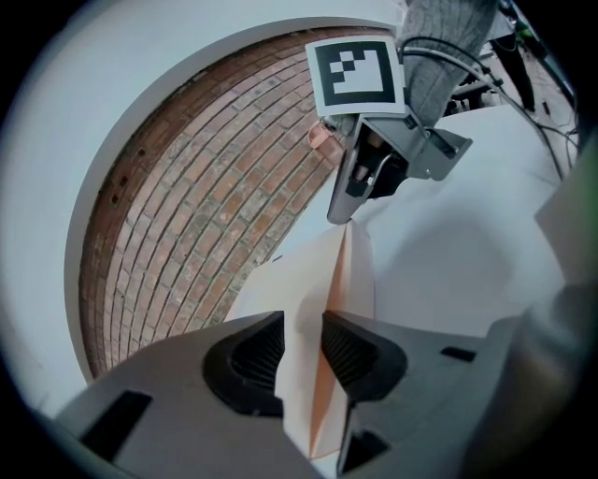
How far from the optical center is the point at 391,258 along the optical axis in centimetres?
16.3

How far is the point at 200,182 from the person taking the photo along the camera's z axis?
0.38 m

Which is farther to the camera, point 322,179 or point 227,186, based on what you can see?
point 322,179

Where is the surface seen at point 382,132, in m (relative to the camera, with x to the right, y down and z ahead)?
(0.059, -0.078, 0.079)

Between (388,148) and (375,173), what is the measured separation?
2.6cm

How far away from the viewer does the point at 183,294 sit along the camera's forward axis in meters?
0.41

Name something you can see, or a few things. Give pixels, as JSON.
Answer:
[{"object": "folder", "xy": [318, 282]}]

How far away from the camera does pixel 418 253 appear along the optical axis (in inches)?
5.51

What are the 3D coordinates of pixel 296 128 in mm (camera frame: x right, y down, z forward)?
(-17, -429, 458)

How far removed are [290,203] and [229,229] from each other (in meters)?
0.23

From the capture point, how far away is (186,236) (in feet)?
1.28

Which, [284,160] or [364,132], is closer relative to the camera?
[364,132]

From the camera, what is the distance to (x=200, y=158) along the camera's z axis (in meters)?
0.36

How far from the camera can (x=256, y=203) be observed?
461 millimetres

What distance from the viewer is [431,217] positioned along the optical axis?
147mm

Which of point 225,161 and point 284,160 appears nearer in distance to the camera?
point 225,161

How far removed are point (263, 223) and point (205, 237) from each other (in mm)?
207

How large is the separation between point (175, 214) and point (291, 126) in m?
0.52
